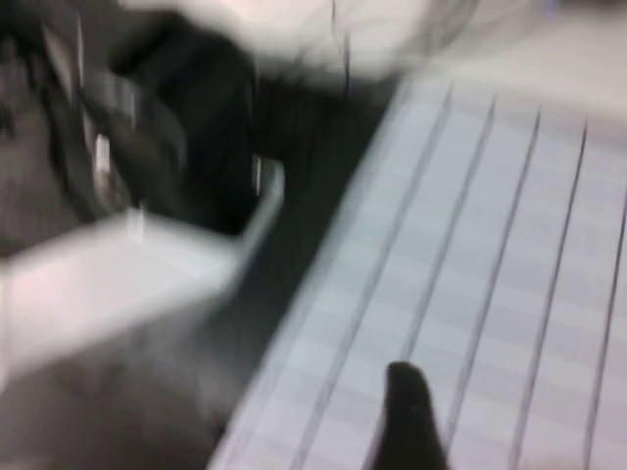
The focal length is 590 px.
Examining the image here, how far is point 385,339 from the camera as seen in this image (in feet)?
1.275

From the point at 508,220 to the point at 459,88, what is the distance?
0.135 metres

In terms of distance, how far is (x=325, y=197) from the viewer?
450 mm

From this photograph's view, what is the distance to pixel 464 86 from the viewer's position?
19.85 inches

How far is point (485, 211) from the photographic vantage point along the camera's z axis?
17.26 inches

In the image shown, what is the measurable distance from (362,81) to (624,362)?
11.65 inches

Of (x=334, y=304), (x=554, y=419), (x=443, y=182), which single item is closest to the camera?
(x=554, y=419)

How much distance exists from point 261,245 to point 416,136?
0.158m

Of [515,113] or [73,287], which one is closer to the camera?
[73,287]

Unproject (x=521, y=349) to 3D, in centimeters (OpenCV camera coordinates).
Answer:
(13.9, 6.9, 38.2)

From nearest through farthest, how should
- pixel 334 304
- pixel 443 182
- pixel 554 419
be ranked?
pixel 554 419 → pixel 334 304 → pixel 443 182

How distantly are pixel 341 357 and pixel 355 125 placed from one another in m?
0.200

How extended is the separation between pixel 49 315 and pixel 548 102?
41.8 centimetres

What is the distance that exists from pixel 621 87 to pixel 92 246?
1.457 ft

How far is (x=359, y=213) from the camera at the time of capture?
1.447ft

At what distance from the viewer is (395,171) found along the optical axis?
46.0 centimetres

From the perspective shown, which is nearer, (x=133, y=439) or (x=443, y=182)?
(x=133, y=439)

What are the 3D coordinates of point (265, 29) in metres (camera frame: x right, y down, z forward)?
(-0.037, -0.197, 0.552)

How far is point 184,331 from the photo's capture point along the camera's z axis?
397 mm

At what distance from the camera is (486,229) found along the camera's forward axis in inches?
16.94

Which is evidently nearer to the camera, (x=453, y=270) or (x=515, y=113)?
(x=453, y=270)

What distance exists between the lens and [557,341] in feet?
1.262

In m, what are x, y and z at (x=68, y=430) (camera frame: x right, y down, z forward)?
(-0.145, 0.116, 0.366)
